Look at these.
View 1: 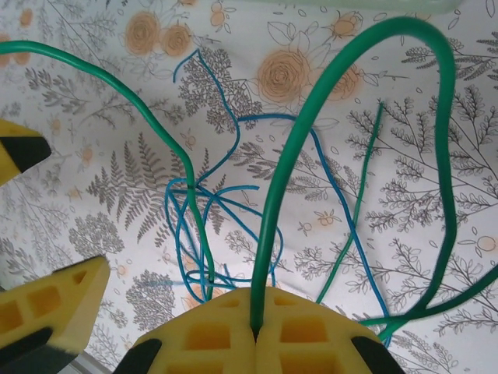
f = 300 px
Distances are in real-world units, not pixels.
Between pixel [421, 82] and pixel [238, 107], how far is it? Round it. 13cm
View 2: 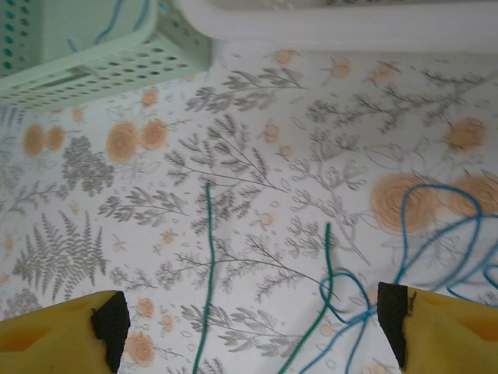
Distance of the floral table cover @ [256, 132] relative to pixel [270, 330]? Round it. 15cm
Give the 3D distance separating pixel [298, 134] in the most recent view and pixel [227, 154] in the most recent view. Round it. 6cm
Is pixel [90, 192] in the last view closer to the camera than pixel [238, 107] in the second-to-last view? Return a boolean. False
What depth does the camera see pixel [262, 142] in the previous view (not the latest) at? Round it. 23cm
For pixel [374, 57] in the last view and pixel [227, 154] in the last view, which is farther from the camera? Pixel [227, 154] in the last view
